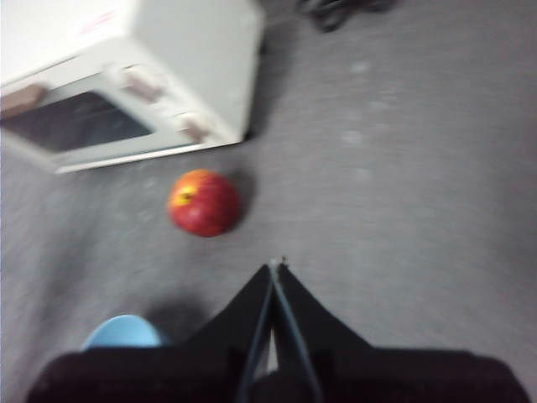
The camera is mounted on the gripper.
Q1. If I crop the image to keep only what lies left of the gripper, will the apple still be in the crop?
A1. yes

Q2. Which side of the image centre is crowded by the bowl at pixel <122, 332>, right or left?
A2. left

Q3. Would the bowl at pixel <122, 332> be cut away before the middle if you cropped the photo bit by bit from its right side?
A3. no

Q4. To get the apple farther from the gripper, should someone slide it right or left in the camera image?
A4. left

